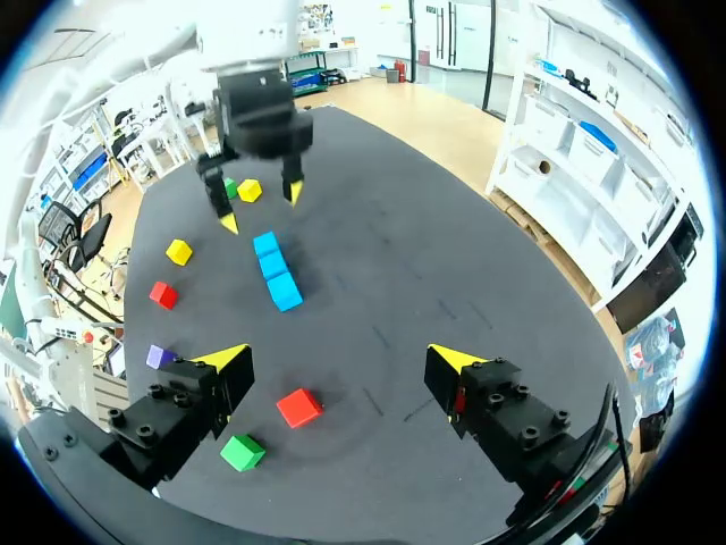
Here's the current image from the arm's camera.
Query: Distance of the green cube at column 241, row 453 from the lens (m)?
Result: ~0.159 meters
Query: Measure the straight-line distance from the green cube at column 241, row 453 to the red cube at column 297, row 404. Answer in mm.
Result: ~83 millimeters
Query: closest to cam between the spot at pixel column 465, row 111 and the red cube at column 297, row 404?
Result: the red cube at column 297, row 404
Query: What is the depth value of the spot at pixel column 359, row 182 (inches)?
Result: ~16.2 inches
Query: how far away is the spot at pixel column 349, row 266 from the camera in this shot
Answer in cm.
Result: ~31.2 centimeters
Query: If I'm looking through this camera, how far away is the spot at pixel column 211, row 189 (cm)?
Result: ~22.3 centimeters
